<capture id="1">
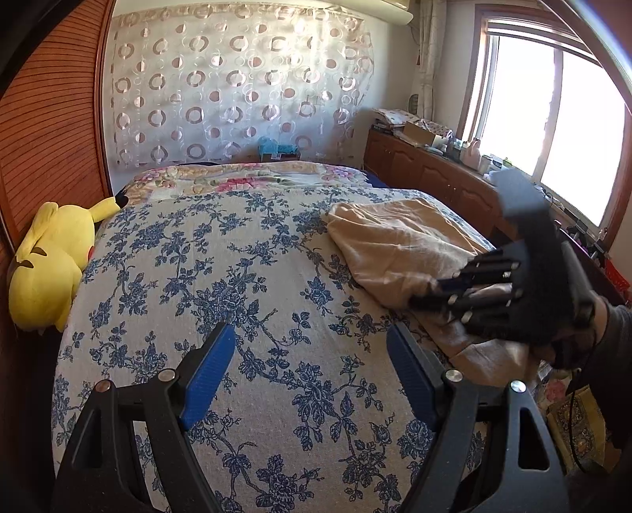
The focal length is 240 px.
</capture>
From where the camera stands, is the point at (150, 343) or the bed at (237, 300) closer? the point at (150, 343)
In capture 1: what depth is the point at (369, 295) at around 0.248 m
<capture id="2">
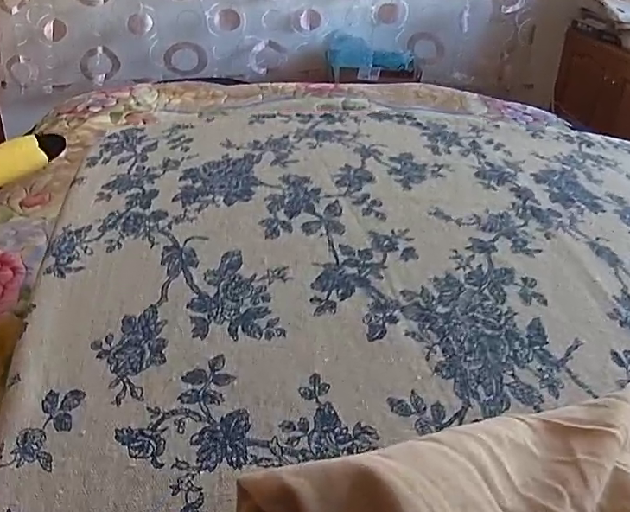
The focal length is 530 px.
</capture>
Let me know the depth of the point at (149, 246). around 0.249 m
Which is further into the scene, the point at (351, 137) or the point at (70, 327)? the point at (351, 137)
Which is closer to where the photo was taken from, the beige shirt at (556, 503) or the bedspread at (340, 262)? the beige shirt
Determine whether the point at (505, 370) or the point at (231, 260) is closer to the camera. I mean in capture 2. the point at (505, 370)
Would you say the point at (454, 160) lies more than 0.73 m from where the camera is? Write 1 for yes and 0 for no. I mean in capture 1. 1
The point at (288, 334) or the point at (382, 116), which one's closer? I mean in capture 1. the point at (288, 334)
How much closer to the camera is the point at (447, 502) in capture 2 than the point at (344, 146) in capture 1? 1.990 m
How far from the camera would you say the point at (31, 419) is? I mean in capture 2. around 0.161 m
